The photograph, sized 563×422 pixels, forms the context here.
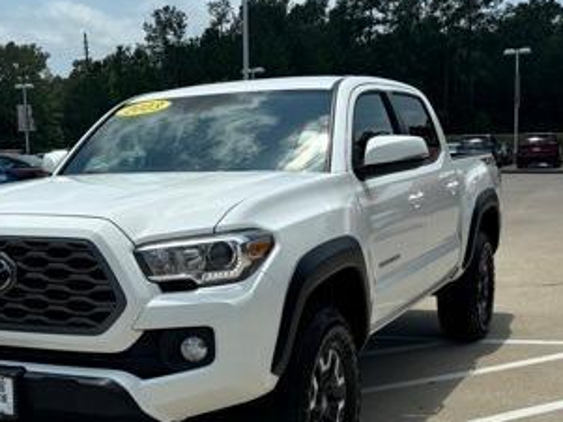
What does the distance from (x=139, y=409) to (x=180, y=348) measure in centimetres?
27

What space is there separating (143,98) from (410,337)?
3106mm

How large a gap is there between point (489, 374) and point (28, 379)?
3734 mm

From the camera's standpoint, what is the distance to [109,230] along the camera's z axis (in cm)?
355

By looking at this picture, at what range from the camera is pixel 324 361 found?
4103mm

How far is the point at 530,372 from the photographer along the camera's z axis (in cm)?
648

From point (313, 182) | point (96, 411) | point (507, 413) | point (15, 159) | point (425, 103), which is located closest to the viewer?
point (96, 411)

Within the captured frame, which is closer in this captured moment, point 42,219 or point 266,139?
point 42,219

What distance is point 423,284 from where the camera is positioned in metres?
5.87

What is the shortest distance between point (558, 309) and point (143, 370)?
20.1 feet

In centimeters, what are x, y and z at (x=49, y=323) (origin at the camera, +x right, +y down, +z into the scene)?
(-87, 42, 357)

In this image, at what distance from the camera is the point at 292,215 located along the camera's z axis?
3955 mm

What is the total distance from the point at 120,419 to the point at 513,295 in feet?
22.6

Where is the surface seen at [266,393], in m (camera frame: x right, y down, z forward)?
(-0.06, 0.69, 3.65)

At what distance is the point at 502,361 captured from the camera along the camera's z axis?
6.83 meters

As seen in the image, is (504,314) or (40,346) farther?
(504,314)

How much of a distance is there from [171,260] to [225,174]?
1.09 m

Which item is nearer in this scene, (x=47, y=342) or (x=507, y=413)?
(x=47, y=342)

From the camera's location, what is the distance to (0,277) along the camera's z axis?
3.62 meters

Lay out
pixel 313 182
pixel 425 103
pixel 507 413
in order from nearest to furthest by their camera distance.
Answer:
pixel 313 182
pixel 507 413
pixel 425 103

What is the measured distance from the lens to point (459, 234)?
674 cm

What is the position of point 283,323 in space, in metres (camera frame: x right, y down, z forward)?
(0.01, 0.43, 3.72)

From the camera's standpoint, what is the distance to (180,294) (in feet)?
11.4
